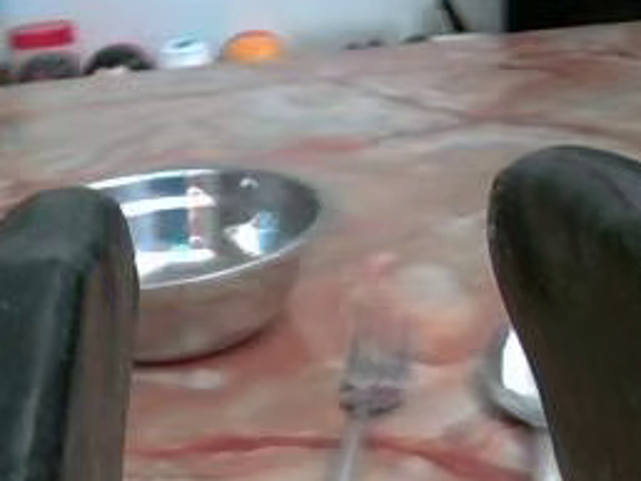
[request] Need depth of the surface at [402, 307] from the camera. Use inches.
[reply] 17.6
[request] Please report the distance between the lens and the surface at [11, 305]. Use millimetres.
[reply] 69
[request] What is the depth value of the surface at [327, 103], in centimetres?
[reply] 83.1
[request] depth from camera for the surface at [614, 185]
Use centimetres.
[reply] 8.6
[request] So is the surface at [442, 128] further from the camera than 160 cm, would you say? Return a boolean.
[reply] False
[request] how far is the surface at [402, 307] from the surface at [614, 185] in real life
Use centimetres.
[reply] 36.2
